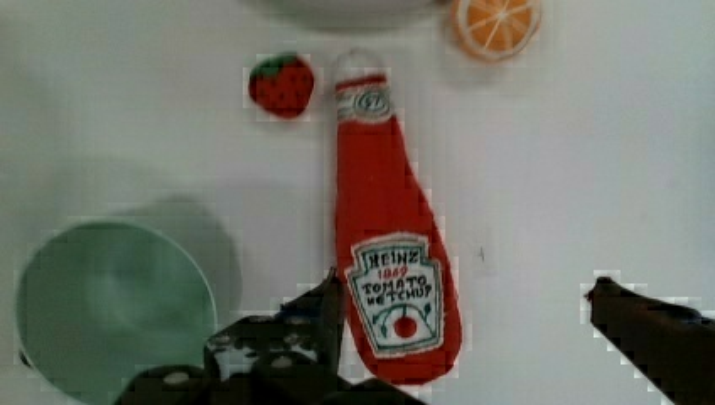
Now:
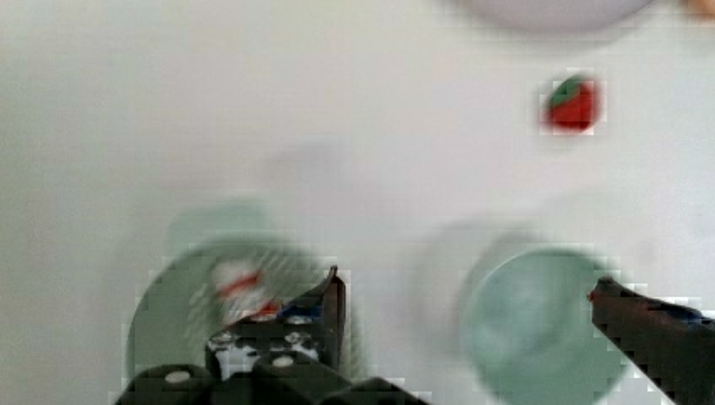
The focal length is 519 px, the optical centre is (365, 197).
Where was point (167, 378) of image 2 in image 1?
on the gripper
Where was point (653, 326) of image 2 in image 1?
on the gripper
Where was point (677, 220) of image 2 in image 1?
out of view
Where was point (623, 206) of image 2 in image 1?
out of view
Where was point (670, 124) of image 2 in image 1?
out of view
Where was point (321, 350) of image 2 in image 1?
on the gripper
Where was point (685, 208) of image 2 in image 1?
out of view
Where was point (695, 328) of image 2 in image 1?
on the gripper
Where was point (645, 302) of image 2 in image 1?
on the gripper
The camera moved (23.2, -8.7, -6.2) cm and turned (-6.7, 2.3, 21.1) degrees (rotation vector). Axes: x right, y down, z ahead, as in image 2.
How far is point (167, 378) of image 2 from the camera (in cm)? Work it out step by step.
Match in image 1: it moves with the camera, so can't triangulate
Depth by eye ≈ 9.6 cm
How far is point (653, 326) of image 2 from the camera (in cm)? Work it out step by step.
Match in image 1: it moves with the camera, so can't triangulate
Depth by eye ≈ 13.7 cm
